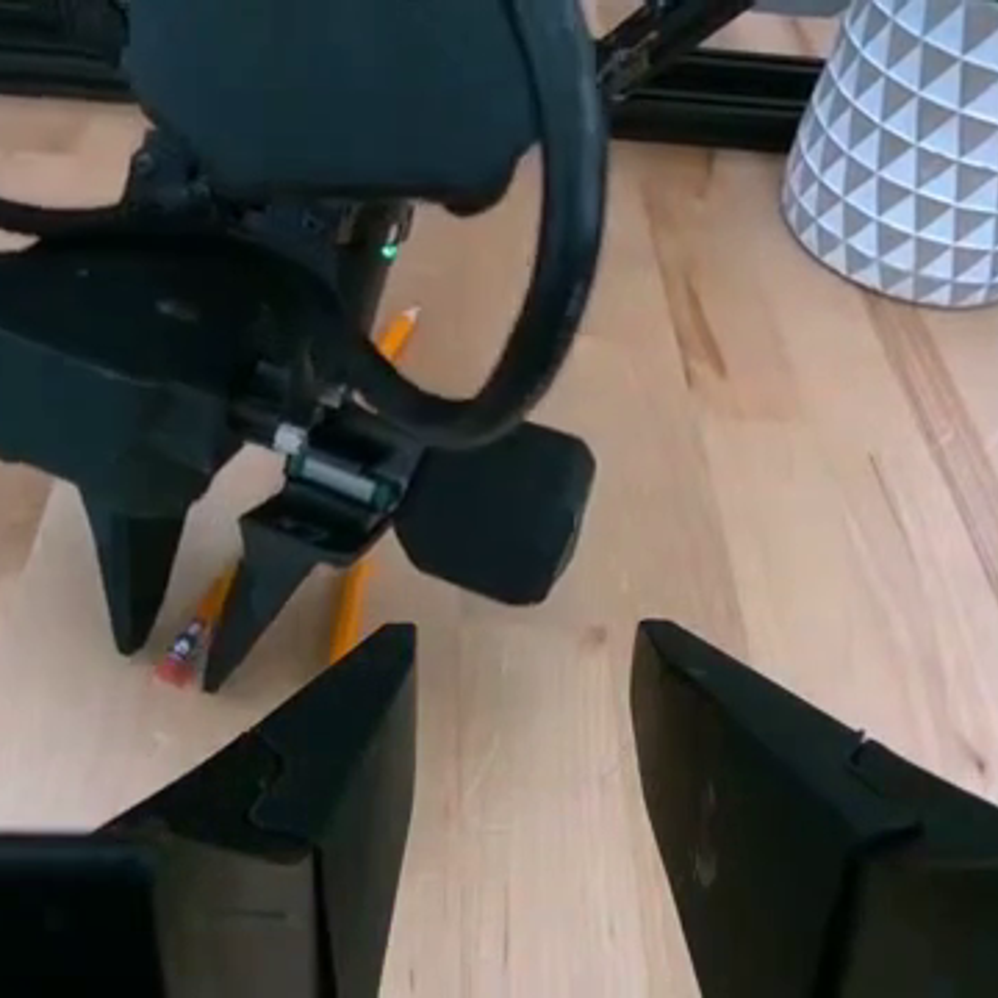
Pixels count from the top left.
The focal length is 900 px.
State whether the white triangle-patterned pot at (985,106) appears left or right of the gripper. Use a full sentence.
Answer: To center on the white triangle-patterned pot at (985,106), the arm must translate right.
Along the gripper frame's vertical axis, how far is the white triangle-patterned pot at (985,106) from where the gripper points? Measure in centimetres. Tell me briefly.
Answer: The gripper should go 8.4 centimetres up.
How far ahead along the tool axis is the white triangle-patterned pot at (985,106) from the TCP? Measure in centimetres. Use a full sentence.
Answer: The forward distance from the fingertips along the tool axis to the white triangle-patterned pot at (985,106) is 27.4 centimetres.
